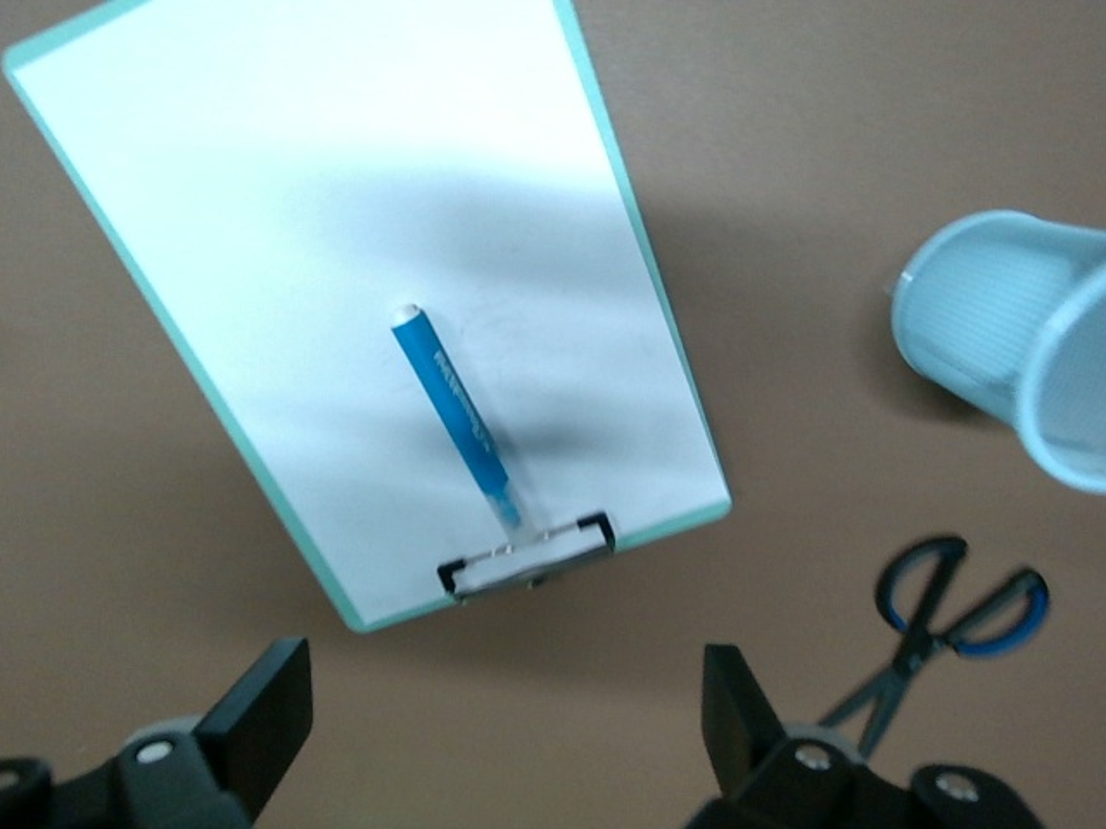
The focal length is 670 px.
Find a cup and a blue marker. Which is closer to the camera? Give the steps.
Cup: pixel (999, 297), depth ~ 24.4 cm
Blue marker: pixel (412, 329), depth ~ 29.9 cm
Depths: 24.4 < 29.9
Answer: cup
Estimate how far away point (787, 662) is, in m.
0.391
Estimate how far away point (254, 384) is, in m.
0.321
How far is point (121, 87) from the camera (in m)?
0.272
